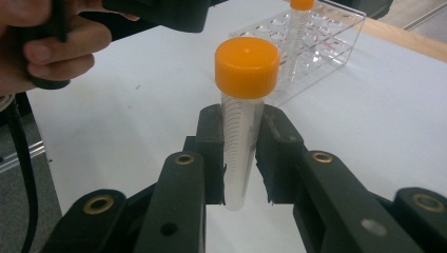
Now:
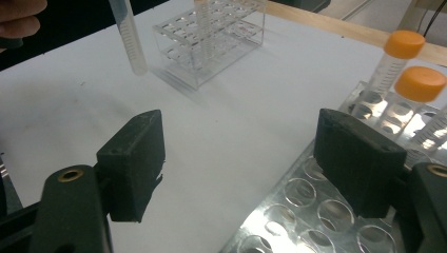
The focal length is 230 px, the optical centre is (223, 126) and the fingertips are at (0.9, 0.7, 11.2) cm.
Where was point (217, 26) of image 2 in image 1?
[309, 43]
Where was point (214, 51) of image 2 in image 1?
[296, 70]
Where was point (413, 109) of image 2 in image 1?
out of view
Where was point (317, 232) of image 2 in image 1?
out of view
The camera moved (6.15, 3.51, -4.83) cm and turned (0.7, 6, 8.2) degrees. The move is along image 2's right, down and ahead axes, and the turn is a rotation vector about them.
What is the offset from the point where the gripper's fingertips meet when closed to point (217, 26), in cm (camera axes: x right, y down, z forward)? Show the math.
Same point in image 1: (309, 43)
Lens distortion: small
With the camera's turn undone = (309, 43) rotated by (-0.7, -6, -8.2) degrees = (270, 39)
Shift in x = 270 − 217 = 53 px
Pixels from centre = 270 − 223 = 47 px
Depth = (focal length × move right − pixels from centre × move ahead) ÷ shift = (230 × 6.15 − 47 × (-4.83)) ÷ 53 = (1414.5 − (-227.01)) ÷ 53 = 1641.51 ÷ 53 = 31.0 cm
Right of the camera = (x − centre x) × depth ÷ focal length = (217 − 223) × 31.0 ÷ 230 = -0.8 cm
Down from the camera = (y − centre y) × depth ÷ focal length = (26 − 126) × 31.0 ÷ 230 = -13.5 cm
Offset = (right, down, depth) − fingertips = (-0.8, -13.5, 31.0) − (0.9, 0.7, 11.2) = (-1.7, -14.2, 19.8) cm
Between the fingers? no
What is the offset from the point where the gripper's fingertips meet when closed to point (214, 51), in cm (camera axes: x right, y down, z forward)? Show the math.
Same point in image 1: (296, 70)
Lens distortion: small
With the camera's turn undone = (296, 70) rotated by (-0.7, -6, -8.2) degrees = (262, 66)
Shift in x = 262 − 214 = 48 px
Pixels from centre = 262 − 223 = 39 px
Depth = (focal length × move right − pixels from centre × move ahead) ÷ shift = (230 × 6.15 − 39 × (-4.83)) ÷ 48 = (1414.5 − (-188.37)) ÷ 48 = 1602.87 ÷ 48 = 33.4 cm
Right of the camera = (x − centre x) × depth ÷ focal length = (214 − 223) × 33.4 ÷ 230 = -1.3 cm
Down from the camera = (y − centre y) × depth ÷ focal length = (51 − 126) × 33.4 ÷ 230 = -10.9 cm
Offset = (right, down, depth) − fingertips = (-1.3, -10.9, 33.4) − (0.9, 0.7, 11.2) = (-2.2, -11.6, 22.2) cm
Between the fingers? no
